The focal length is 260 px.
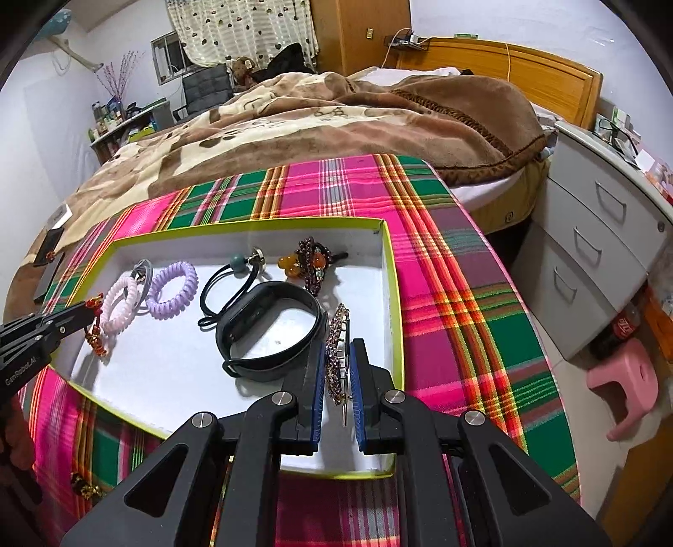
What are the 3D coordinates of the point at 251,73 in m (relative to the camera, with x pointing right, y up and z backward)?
(-0.728, 1.821, -1.623)

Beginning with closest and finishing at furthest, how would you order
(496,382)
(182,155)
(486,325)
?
(496,382)
(486,325)
(182,155)

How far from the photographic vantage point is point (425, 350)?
14.0cm

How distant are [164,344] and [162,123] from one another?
2.44 m

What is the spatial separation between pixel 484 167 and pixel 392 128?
24.9cm

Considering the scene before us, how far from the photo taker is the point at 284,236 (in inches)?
7.26

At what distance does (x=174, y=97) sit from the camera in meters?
1.63

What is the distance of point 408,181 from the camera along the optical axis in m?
0.27

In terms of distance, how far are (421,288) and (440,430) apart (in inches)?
4.65

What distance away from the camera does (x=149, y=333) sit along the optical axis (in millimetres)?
159

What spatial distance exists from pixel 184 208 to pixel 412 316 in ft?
0.96

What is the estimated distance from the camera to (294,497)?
9.2 centimetres

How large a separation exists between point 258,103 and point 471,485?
1.31 m

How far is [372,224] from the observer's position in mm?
172

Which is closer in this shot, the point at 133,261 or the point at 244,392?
the point at 244,392

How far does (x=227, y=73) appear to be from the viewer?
1590 mm

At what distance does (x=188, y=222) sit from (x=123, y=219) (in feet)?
0.59

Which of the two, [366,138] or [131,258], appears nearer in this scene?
[131,258]

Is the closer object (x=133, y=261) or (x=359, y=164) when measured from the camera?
(x=133, y=261)

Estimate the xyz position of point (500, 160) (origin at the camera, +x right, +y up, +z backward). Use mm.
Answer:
(381, 279, -458)

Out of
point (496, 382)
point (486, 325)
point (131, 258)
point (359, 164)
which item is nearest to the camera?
point (496, 382)

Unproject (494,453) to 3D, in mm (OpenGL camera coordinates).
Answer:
(42, -45, -47)

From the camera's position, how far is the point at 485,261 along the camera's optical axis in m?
0.18
